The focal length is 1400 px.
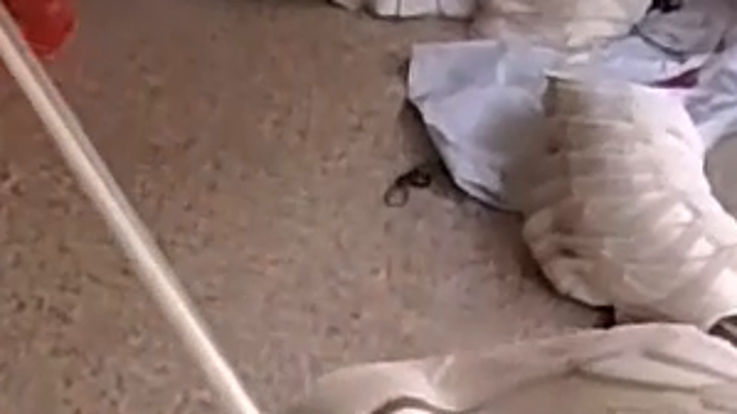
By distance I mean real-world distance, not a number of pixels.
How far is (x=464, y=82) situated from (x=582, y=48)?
0.157 metres

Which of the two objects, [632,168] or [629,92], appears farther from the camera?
[629,92]

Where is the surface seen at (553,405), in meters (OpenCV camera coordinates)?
(0.057, 0.061, 0.435)

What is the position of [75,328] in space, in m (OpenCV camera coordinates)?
(-0.269, 0.112, 1.312)

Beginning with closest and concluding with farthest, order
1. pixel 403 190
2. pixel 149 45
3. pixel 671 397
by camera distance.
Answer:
pixel 671 397 < pixel 403 190 < pixel 149 45

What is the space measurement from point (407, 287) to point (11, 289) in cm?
38.1

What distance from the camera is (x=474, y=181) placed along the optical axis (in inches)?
58.68

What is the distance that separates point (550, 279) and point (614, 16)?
522 mm

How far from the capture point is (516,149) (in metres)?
1.587

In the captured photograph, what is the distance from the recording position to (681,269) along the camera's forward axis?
4.079 feet

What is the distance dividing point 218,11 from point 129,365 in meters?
0.729

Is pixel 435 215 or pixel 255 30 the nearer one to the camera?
pixel 435 215

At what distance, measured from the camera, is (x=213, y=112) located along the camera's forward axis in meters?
1.712

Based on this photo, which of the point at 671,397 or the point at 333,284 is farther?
the point at 333,284

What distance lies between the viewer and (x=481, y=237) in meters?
1.457

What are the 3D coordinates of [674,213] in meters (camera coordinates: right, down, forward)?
(0.277, 0.006, 1.258)

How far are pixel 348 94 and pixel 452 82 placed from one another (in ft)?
0.444

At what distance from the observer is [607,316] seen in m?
1.328

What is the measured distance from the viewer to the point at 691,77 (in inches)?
64.77

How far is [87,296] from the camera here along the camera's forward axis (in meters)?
1.347

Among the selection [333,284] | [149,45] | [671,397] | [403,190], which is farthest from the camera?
[149,45]

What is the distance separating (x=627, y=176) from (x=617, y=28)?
0.521 m

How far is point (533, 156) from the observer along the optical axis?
157.6 centimetres
